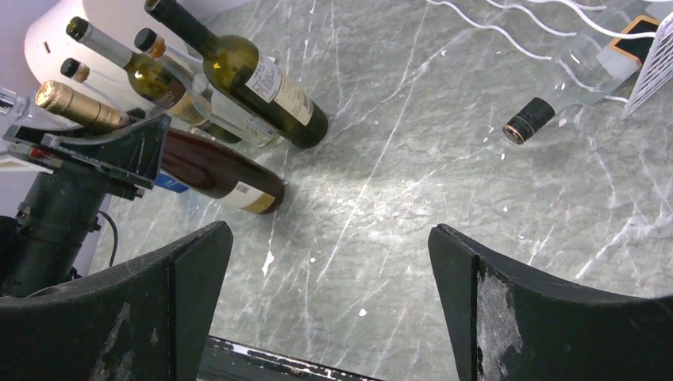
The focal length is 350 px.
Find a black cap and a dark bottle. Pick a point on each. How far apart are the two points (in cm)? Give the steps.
Black cap: at (536, 114), depth: about 36.3 cm
Dark bottle: at (244, 75), depth: about 41.0 cm
Offset across the image: about 32.8 cm
Depth offset = 41.0 - 36.3 = 4.7 cm
Distance = sqrt(offset across the image^2 + depth offset^2) = sqrt(32.8^2 + 4.7^2) = 33.1 cm
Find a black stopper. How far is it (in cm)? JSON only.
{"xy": [71, 63], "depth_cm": 49.5}
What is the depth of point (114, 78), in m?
0.625
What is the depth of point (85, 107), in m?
0.334
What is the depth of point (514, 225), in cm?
39.1
